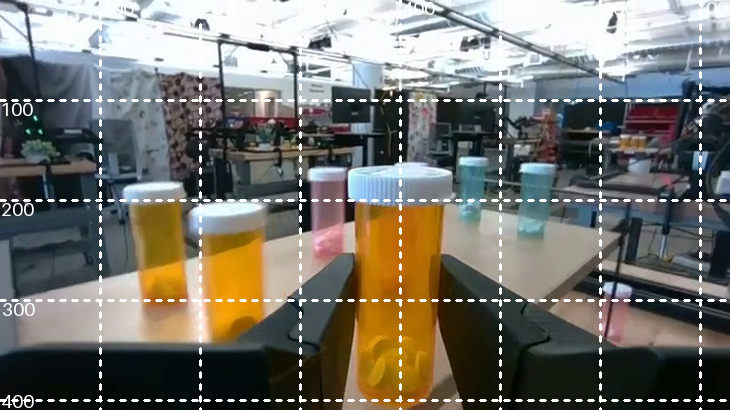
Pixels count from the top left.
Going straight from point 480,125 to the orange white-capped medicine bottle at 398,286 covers 18 feet.
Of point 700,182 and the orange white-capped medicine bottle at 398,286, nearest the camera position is the orange white-capped medicine bottle at 398,286.
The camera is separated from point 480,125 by 17 feet.
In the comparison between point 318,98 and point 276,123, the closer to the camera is point 276,123.
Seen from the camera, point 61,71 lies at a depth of 9 feet.
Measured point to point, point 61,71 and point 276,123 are 6 feet apart.
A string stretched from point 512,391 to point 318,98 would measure 16 feet.
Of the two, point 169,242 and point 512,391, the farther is point 169,242.
